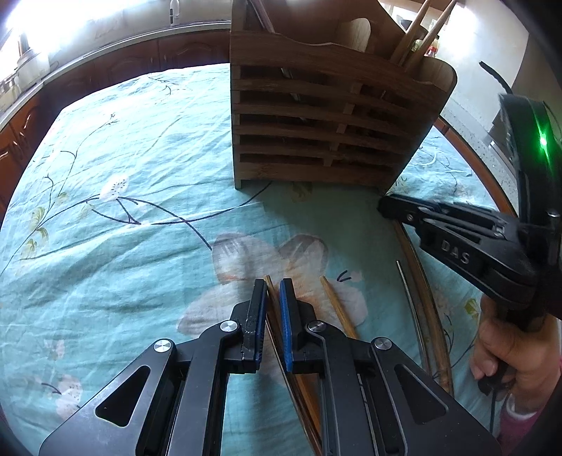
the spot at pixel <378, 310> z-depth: 126 millimetres
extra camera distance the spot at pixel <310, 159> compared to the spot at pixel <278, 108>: 40 millimetres
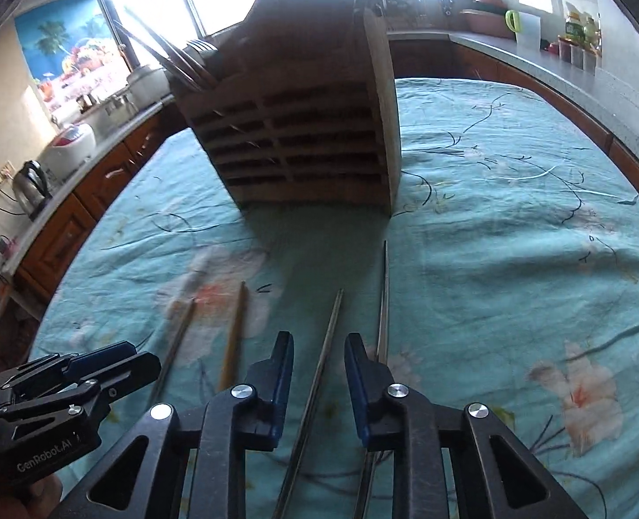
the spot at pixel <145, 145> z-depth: 1042 millimetres
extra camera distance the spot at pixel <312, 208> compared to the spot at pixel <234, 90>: 69 millimetres
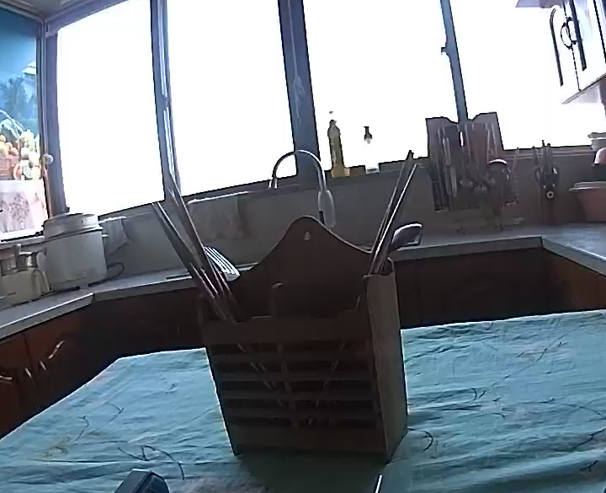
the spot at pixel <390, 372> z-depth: 381 millimetres
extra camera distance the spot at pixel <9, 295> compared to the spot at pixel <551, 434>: 1460 millimetres
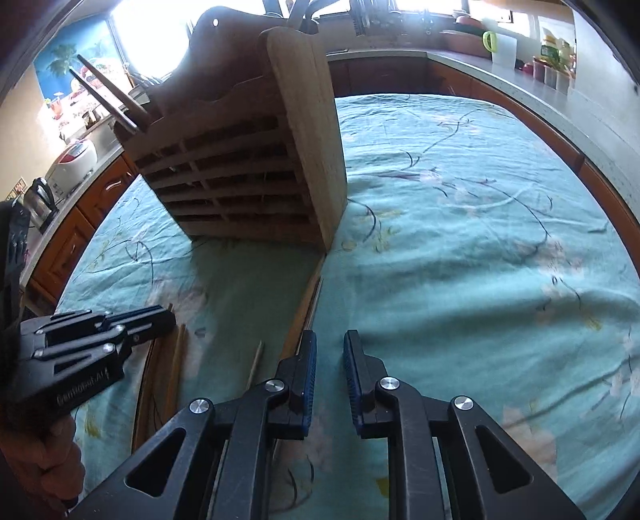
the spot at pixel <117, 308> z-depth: 180 millimetres
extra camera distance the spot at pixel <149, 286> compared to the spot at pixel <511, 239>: 47 millimetres
